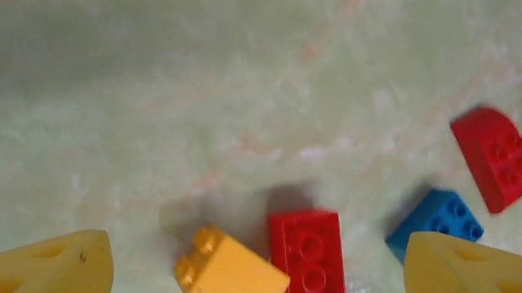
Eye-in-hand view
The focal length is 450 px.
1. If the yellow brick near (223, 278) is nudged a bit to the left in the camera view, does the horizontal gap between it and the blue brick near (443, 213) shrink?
no
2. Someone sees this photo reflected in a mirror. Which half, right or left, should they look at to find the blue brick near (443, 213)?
left
